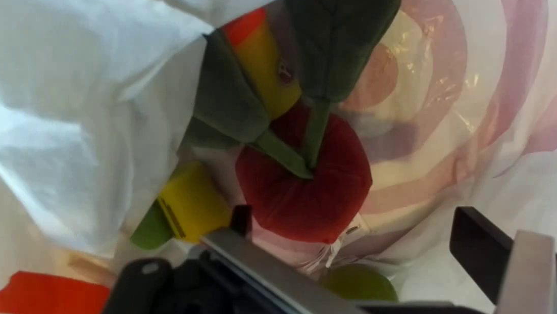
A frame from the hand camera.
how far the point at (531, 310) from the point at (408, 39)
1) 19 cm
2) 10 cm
1
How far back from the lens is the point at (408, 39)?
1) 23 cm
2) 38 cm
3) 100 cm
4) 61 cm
1
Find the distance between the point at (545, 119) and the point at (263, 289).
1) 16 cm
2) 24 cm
2
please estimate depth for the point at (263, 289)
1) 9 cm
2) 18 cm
1
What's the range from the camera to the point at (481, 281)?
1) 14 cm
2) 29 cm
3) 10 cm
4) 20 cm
1
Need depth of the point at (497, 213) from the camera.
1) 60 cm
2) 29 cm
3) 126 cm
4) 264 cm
2
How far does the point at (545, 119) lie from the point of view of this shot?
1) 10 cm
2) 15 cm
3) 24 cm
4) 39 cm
3
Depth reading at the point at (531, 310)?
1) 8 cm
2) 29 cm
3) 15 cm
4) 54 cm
1
